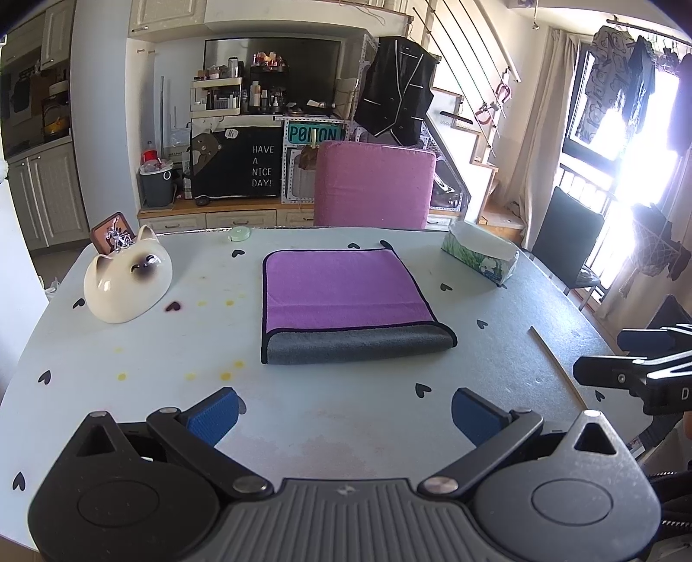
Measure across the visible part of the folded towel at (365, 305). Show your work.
Real span: about 30.0 cm
Edges: (262, 308), (428, 304)
Apparent span = sqrt((428 - 262)^2 + (308 - 304)^2) = 166 px
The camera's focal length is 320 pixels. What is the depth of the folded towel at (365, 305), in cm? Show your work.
Distance from the camera = focal length * real span / apparent span = 320 * 30.0 / 166 = 57.8 cm
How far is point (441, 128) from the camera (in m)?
1.873
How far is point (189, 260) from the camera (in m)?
0.612
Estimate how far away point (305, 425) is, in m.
0.381
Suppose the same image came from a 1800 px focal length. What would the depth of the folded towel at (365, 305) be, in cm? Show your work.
Distance from the camera = focal length * real span / apparent span = 1800 * 30.0 / 166 = 325.3 cm
